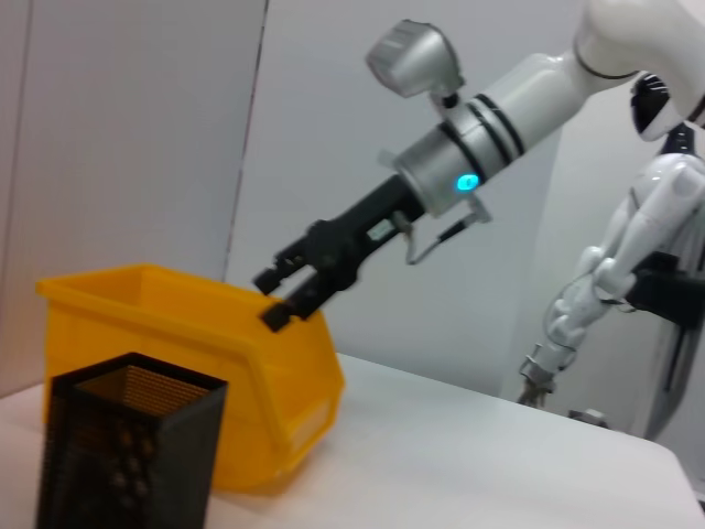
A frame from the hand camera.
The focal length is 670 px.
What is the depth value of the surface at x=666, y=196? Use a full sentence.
The depth of the surface at x=666, y=196 is 71.4 inches.
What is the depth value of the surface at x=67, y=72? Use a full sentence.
The depth of the surface at x=67, y=72 is 22.2 inches.
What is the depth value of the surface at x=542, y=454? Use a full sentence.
The depth of the surface at x=542, y=454 is 26.9 inches.
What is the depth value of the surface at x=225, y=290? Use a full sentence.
The depth of the surface at x=225, y=290 is 23.8 inches.
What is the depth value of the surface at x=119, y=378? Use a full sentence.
The depth of the surface at x=119, y=378 is 16.5 inches.
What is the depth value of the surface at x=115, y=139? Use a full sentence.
The depth of the surface at x=115, y=139 is 25.4 inches.
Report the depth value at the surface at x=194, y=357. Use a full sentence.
Looking through the camera, the surface at x=194, y=357 is about 18.9 inches away.
